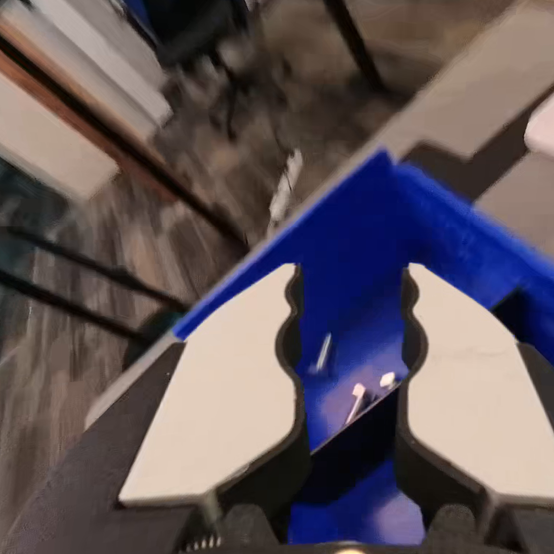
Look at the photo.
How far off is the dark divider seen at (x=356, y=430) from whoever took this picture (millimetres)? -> 219 millimetres.
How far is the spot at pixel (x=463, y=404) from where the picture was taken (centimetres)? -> 6.9 centimetres.
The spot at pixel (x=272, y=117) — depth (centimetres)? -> 253.8 centimetres.
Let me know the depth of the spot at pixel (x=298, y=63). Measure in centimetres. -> 278.1 centimetres.
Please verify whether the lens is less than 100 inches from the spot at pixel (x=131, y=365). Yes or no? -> Yes.
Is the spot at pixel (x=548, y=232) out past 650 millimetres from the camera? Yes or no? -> No.
